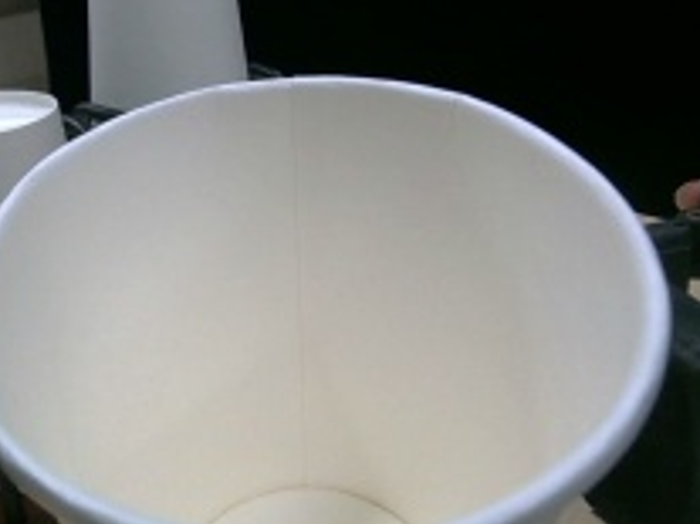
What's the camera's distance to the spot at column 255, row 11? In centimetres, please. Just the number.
112.3
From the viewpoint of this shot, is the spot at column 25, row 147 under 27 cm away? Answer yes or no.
yes
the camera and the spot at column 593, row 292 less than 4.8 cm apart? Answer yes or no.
no
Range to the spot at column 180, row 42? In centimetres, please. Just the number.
26.9
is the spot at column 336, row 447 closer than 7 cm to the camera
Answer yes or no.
no
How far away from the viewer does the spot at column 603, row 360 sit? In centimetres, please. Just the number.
7.5
